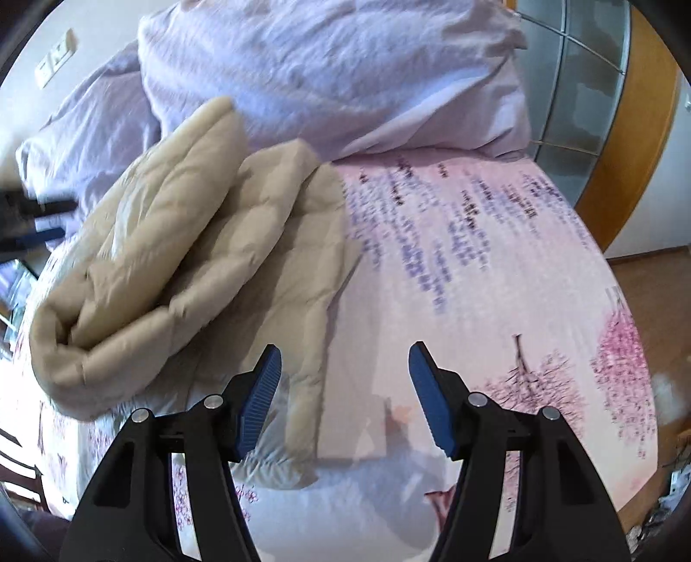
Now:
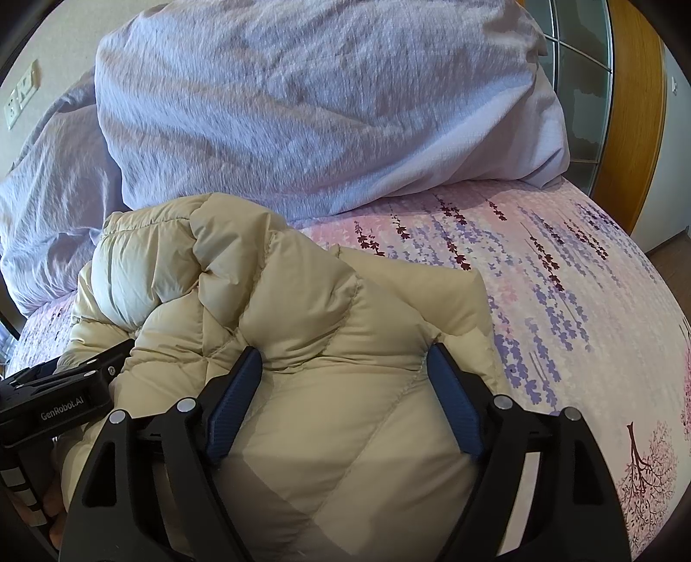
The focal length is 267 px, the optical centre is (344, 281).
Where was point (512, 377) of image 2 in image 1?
[410, 270]
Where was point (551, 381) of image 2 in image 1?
[442, 280]
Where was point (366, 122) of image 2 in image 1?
[344, 102]
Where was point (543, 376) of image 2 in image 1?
[436, 275]
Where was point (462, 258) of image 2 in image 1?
[399, 198]
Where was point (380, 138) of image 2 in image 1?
[353, 113]
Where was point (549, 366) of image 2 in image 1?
[443, 270]
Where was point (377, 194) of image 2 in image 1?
[349, 151]
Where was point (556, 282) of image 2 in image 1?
[471, 222]
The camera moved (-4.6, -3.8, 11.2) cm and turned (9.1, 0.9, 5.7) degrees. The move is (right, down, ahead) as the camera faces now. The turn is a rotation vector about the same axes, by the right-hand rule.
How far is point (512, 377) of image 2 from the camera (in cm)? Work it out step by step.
In image 1: (410, 270)
Lens distortion: too large to triangulate
Estimated depth: about 13.5 cm
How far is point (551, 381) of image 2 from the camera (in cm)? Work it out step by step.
In image 1: (442, 280)
Lens distortion: too large to triangulate
Estimated depth: about 12.6 cm
